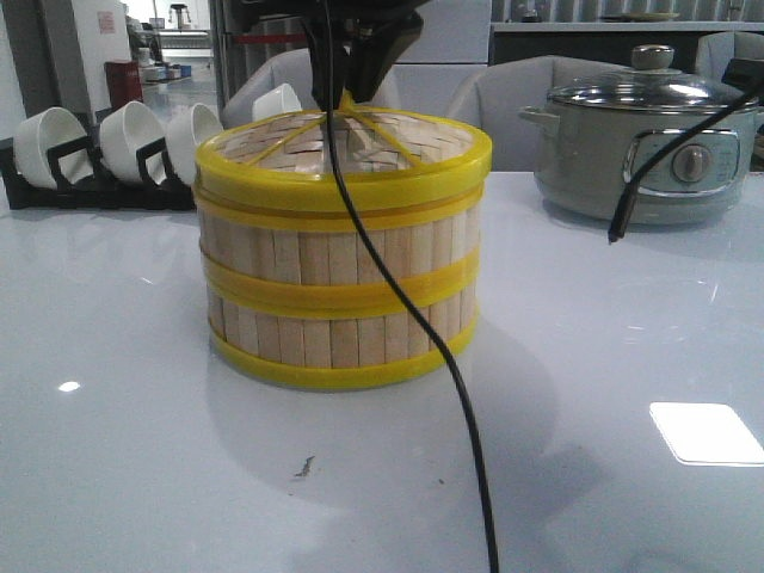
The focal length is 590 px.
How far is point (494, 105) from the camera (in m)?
1.087
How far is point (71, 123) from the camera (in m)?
0.822
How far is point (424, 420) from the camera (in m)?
0.375
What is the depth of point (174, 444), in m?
0.356
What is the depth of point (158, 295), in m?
0.545
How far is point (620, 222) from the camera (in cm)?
26.2
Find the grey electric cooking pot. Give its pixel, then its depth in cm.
(597, 131), 65.9 cm
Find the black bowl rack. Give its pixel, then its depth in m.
(82, 180), 0.845 m
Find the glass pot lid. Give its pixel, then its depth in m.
(653, 81), 0.698 m
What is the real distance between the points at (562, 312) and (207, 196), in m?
0.309
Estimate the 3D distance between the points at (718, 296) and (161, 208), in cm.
64.7
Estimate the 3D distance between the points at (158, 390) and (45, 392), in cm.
7.6
